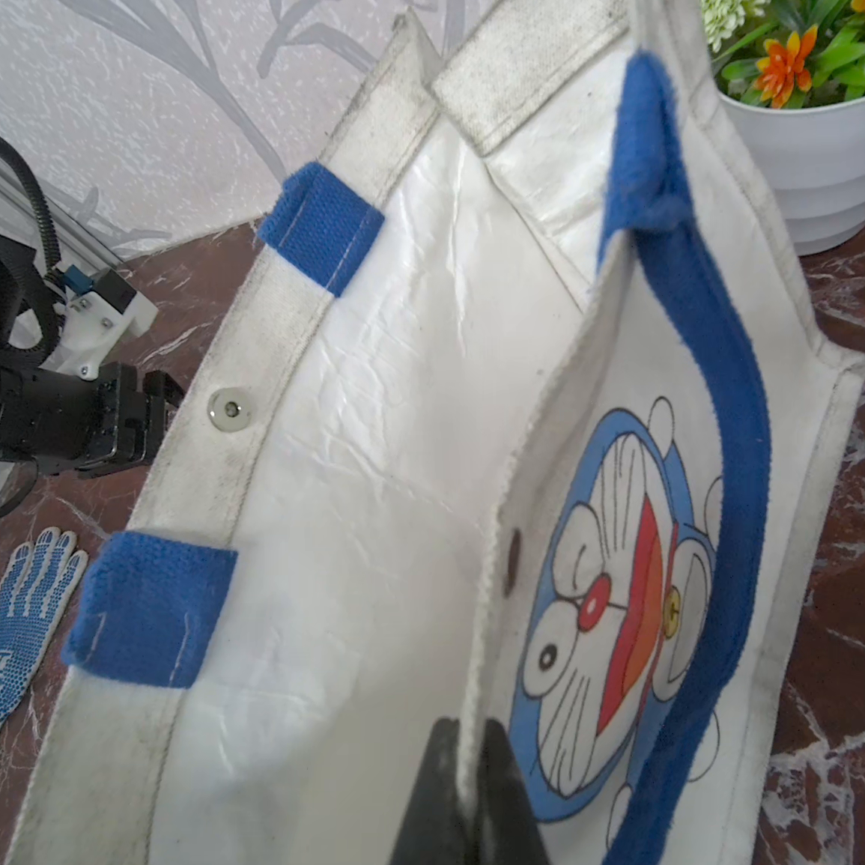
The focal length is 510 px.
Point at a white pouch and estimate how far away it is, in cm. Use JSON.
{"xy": [552, 216], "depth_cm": 18.9}
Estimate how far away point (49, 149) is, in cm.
68.4
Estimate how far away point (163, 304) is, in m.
0.688
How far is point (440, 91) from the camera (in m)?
0.183
